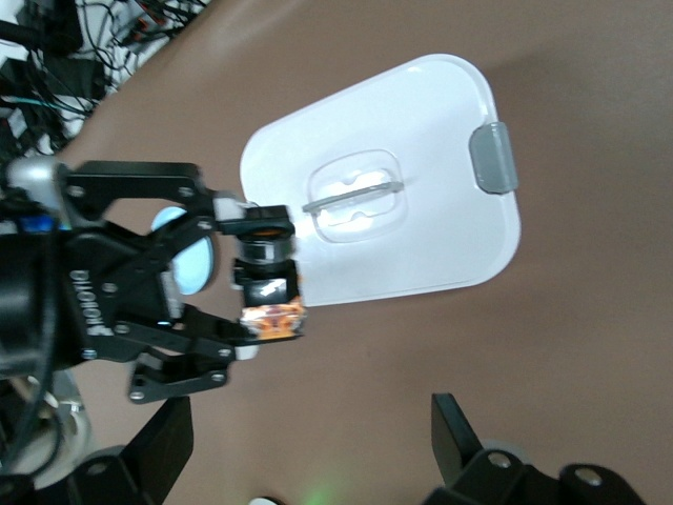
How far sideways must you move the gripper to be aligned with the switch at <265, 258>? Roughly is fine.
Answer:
3 cm left
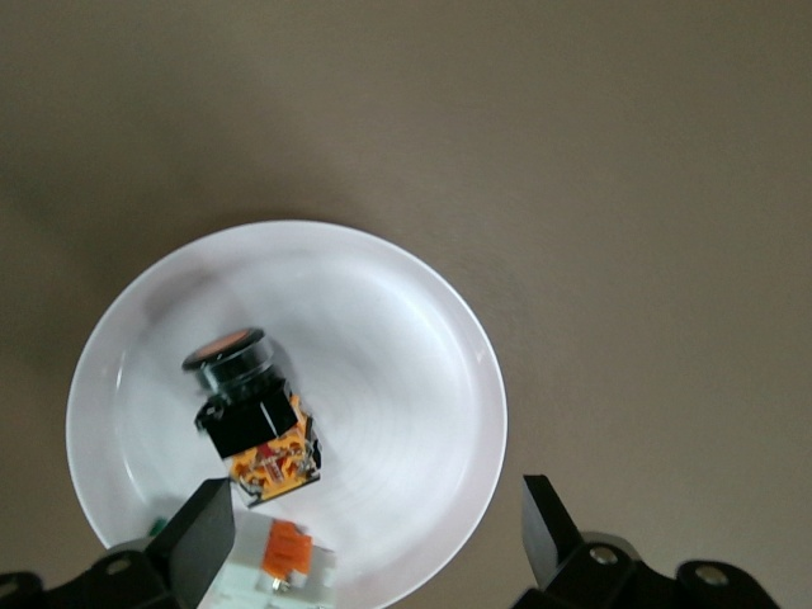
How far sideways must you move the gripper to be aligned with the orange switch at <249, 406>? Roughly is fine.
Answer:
5 cm left
